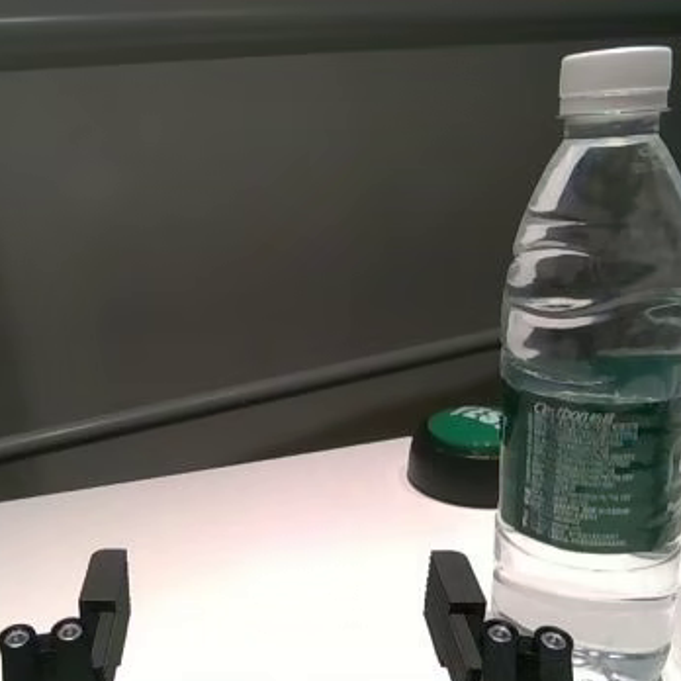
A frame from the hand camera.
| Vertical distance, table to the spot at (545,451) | 101 millimetres |
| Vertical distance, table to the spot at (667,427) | 111 millimetres |
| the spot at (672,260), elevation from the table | 163 millimetres |
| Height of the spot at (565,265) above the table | 162 millimetres |
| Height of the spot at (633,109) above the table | 208 millimetres |
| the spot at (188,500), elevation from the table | 0 millimetres |
